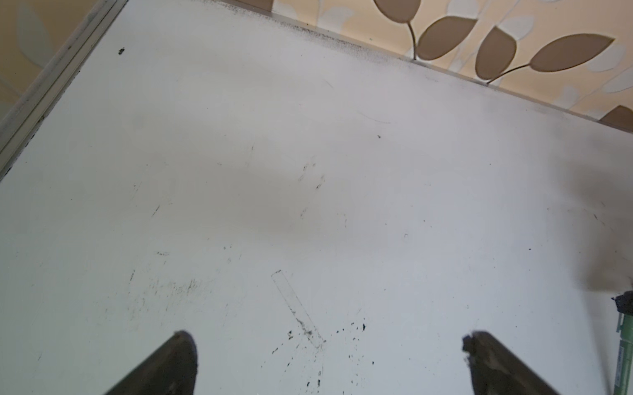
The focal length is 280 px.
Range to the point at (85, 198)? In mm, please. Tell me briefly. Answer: From the lens, the point at (85, 198) is about 305 millimetres away.
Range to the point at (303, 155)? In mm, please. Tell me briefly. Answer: From the lens, the point at (303, 155) is about 372 millimetres away.
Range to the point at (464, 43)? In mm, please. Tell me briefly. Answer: From the lens, the point at (464, 43) is about 474 millimetres away.
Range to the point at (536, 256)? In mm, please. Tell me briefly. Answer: From the lens, the point at (536, 256) is about 377 millimetres away.
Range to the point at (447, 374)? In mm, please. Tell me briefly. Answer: From the lens, the point at (447, 374) is about 299 millimetres away.
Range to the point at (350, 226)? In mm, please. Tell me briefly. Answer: From the lens, the point at (350, 226) is about 345 millimetres away.
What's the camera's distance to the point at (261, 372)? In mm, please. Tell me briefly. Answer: Along the camera's viewing axis, the point at (261, 372) is 273 millimetres out.
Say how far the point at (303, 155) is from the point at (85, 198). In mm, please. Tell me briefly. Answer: A string stretched from the point at (303, 155) to the point at (85, 198) would measure 239 millimetres.
